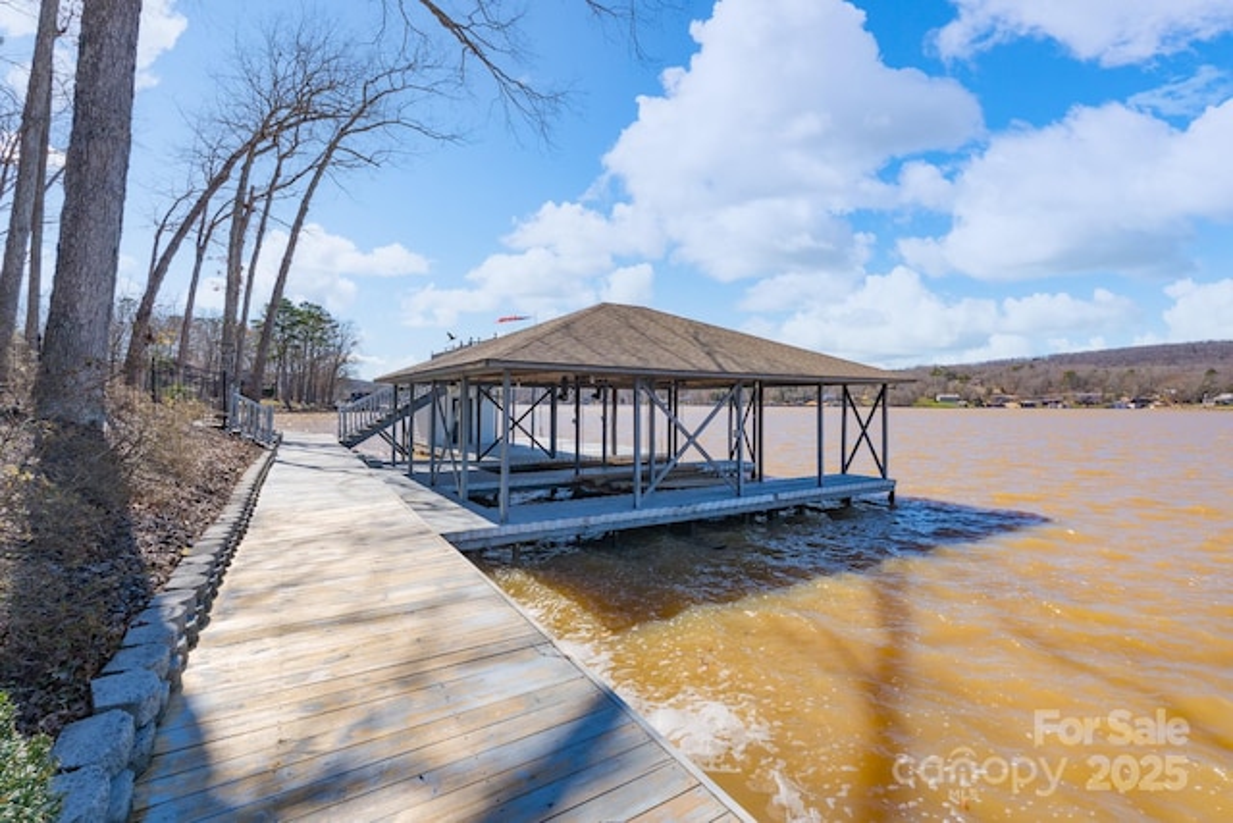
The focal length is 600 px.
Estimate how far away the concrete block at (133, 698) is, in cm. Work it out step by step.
Edge pixels: (91, 697), (166, 698)
Real size ≈ 32.6 cm
Apparent size = √((166 - 91)² + (698 - 697)²) = 75 px
Depth = focal length · real size / apparent size = 600 · 32.6 / 75 = 260.8 cm
